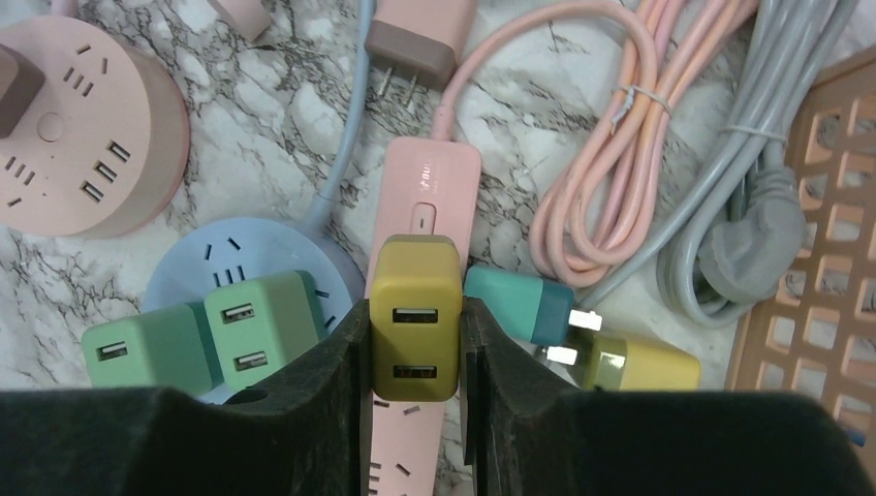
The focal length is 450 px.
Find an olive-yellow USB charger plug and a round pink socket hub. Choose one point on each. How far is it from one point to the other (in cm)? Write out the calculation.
Olive-yellow USB charger plug: pixel (414, 307), depth ≈ 12.3 cm
Round pink socket hub: pixel (95, 145), depth ≈ 21.5 cm
Difference in the image plane ≈ 17.4 cm
Depth difference = 21.5 - 12.3 = 9.2 cm
Straight-line distance = √(difference in the image plane² + depth difference²) = √(17.4² + 9.2²) = 19.7 cm
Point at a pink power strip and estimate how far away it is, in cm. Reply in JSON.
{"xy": [430, 185], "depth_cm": 20.1}
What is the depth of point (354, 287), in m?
0.21
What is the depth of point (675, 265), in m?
0.19
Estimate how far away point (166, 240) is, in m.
0.24
